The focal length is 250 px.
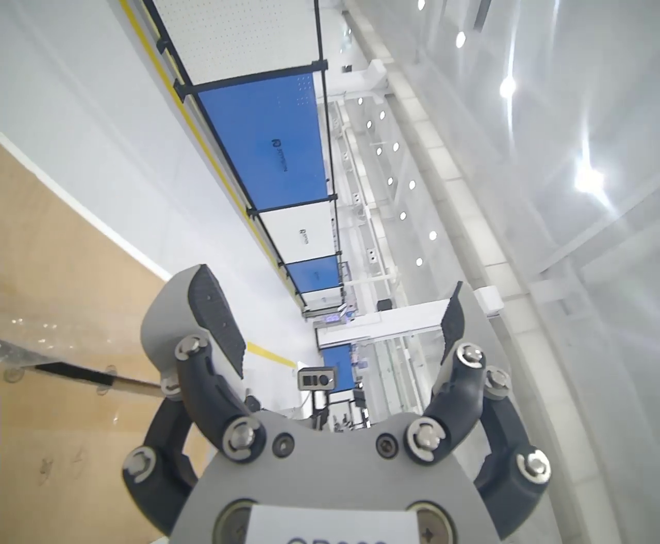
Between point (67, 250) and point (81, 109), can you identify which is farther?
point (81, 109)

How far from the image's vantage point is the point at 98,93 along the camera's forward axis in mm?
1057

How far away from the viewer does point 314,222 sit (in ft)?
11.658

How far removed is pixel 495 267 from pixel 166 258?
7411 millimetres

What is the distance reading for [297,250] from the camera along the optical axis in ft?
13.438

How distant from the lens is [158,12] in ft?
4.614

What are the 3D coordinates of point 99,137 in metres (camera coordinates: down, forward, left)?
(-0.611, 1.043, 1.082)

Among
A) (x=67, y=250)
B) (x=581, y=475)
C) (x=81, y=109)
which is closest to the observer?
(x=67, y=250)

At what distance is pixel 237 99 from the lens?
1.998 m

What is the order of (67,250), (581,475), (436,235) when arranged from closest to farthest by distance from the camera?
(67,250) → (581,475) → (436,235)

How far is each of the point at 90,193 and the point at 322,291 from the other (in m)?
4.928

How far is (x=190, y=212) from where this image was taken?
175.7 cm

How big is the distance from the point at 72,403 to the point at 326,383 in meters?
0.350

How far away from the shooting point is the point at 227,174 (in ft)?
8.590

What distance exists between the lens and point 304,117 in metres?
2.243

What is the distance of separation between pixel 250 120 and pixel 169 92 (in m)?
0.643

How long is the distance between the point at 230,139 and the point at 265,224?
1264mm

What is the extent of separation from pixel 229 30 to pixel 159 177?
114.8cm

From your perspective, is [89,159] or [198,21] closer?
[89,159]

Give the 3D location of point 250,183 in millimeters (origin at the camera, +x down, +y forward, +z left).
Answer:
(-1006, 2768, 976)

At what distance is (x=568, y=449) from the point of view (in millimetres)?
4878

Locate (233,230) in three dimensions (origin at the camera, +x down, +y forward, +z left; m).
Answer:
(-0.446, 2.581, 1.082)

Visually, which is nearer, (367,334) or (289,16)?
(289,16)
